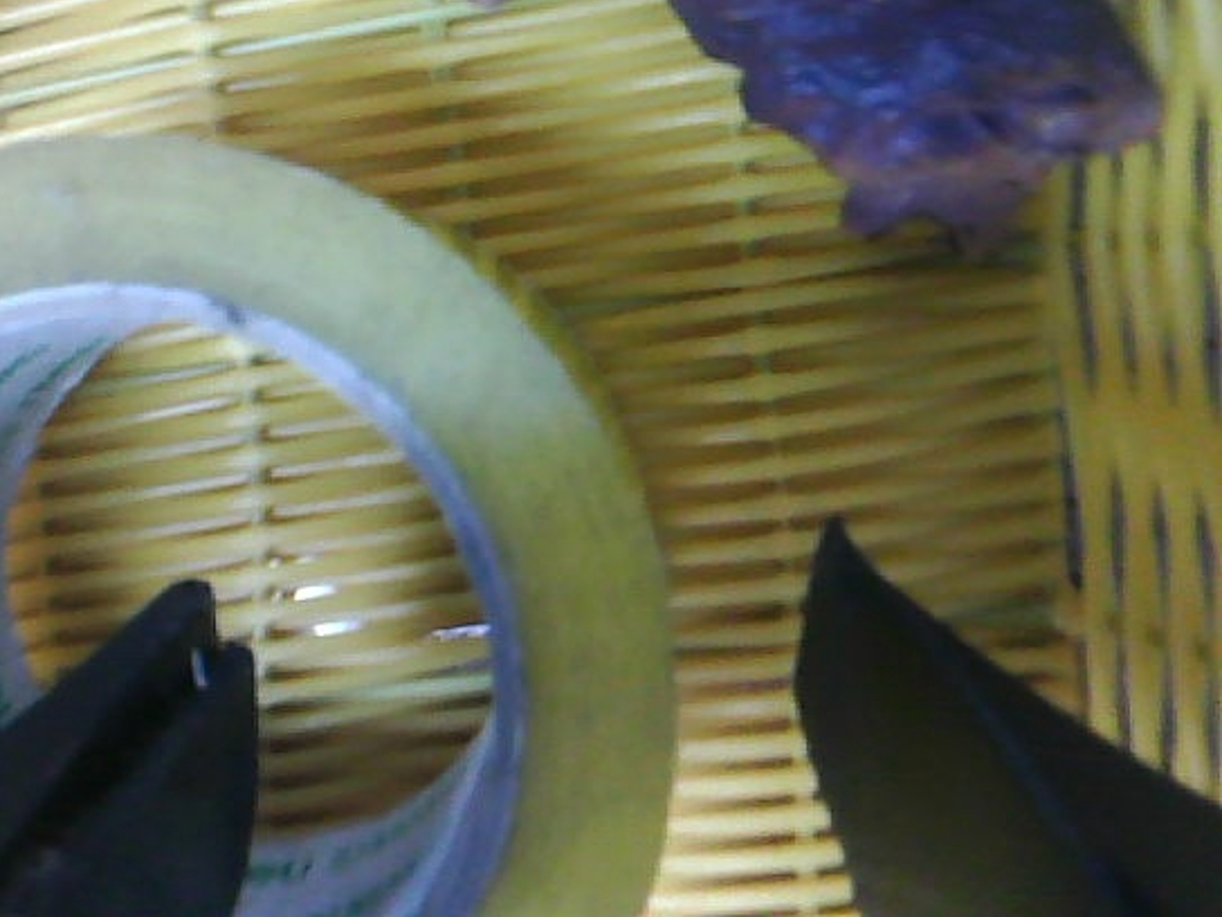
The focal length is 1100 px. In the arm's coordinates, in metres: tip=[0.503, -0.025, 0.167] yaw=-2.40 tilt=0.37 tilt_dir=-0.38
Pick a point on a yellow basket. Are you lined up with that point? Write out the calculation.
Yellow basket: pixel (1005, 423)
Going straight down, the gripper lands at: (524, 655)
Offset right in the picture ≈ 0.058 m
Offset up in the picture ≈ 0.020 m
Picture right, in the arm's axes = (cos(yaw), sin(yaw)) = (cos(-2.40), sin(-2.40)) = (-0.737, -0.675)
Picture up, in the arm's axes = (-sin(yaw), cos(yaw)) = (0.675, -0.737)
Move = offset right × picture right + offset up × picture up = 0.058 × (-0.737, -0.675) + 0.020 × (0.675, -0.737) = (-0.029, -0.054) m
Goal = tip + move = (0.503, -0.025) + (-0.029, -0.054) = (0.474, -0.079) m
Distance to move = √((-0.029)² + (-0.054)²) = 0.061 m
Lined up (within 0.02 m)? 0.061 ≥ 0.02, so no
